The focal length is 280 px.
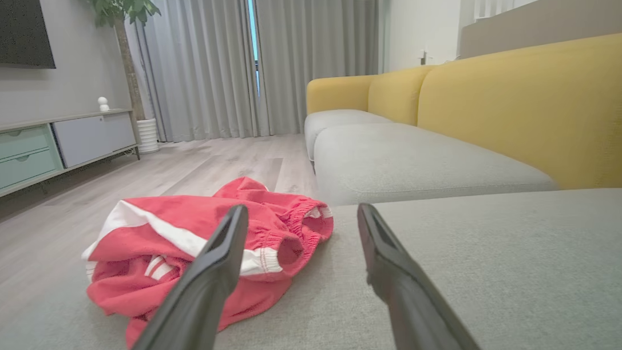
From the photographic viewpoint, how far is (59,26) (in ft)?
7.349

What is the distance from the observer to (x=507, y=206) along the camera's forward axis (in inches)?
17.56

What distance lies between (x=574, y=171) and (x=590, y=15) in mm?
667

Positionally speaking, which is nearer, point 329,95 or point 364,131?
point 364,131

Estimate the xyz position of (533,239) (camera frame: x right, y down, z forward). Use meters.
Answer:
(0.271, 0.079, 0.338)

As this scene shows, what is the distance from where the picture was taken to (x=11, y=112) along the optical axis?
1.785 meters

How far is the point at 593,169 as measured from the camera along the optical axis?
66.5cm

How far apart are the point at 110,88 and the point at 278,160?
2.018 meters

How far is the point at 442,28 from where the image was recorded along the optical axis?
196.7 centimetres

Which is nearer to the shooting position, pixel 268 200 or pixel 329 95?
pixel 268 200

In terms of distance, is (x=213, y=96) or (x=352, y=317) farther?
(x=213, y=96)

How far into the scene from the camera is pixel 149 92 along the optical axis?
3.554 metres

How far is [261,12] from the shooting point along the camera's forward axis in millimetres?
3396

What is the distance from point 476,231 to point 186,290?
1.269ft

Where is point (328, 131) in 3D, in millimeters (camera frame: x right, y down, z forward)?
(94, -233, 1515)

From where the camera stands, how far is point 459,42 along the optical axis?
5.897 ft

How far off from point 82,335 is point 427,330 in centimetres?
32.3

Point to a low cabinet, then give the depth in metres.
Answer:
(20, 155), 1.528 metres
